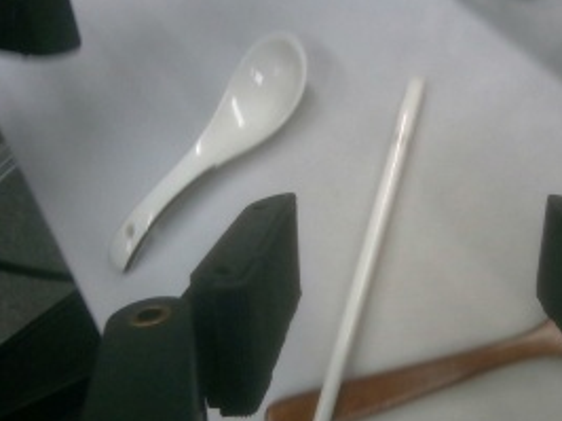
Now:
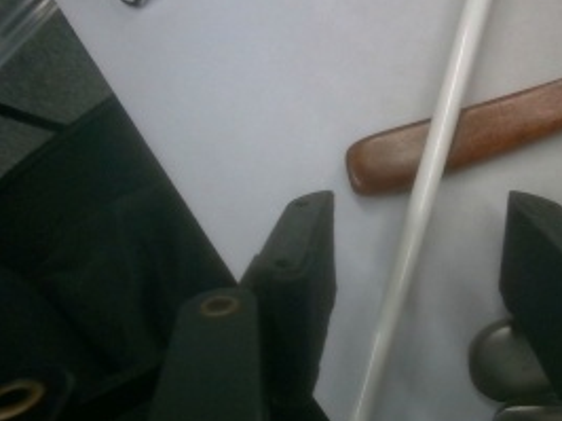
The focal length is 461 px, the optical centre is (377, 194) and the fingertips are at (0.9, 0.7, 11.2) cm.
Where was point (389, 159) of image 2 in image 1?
[295, 415]
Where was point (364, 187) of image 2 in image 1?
out of view
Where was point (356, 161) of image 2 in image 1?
[272, 415]
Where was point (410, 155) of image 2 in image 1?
[309, 413]
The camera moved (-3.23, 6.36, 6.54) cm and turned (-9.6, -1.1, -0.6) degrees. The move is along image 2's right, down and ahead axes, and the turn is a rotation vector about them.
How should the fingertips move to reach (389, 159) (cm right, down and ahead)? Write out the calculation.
Match in image 1: (295, 415)
Lens distortion: small
With the camera's turn undone = (295, 415) rotated by (9.6, 1.1, 0.6) degrees = (307, 325)
Disparity in y = 325 - 159 = 166 px
Pixels from centre = 325 - 194 = 131 px
Depth = (focal length × move down - pixels from centre × move ahead) / disparity = (461 × 6.36 - 131 × 6.54) / 166 = (2931.96 - 856.74) / 166 = 2075.22 / 166 = 12.5 cm
Right of the camera = (x - centre x) × depth / focal length = (389 - 377) × 12.5 / 461 = 0.3 cm
Down from the camera = (y - centre y) × depth / focal length = (159 - 194) × 12.5 / 461 = -0.9 cm
From the fingertips = (right, down, depth) - fingertips = (0.3, -0.9, 12.5) - (0.9, 0.7, 11.2) = (-0.6, -1.6, 1.3) cm
Would the fingertips close on that exact spot? no
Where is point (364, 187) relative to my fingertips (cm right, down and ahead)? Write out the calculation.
Match in image 1: out of view, so can't triangulate
Depth ≈ 12.1 cm
Right of the camera = (x - centre x) × depth / focal length = (364 - 377) × 12.1 / 461 = -0.3 cm
Down from the camera = (y - centre y) × depth / focal length = (187 - 194) × 12.1 / 461 = -0.2 cm
From the fingertips = (right, down, depth) - fingertips = (-0.3, -0.2, 12.1) - (0.9, 0.7, 11.2) = (-1.2, -0.9, 0.9) cm
Would the fingertips close on that exact spot? maybe
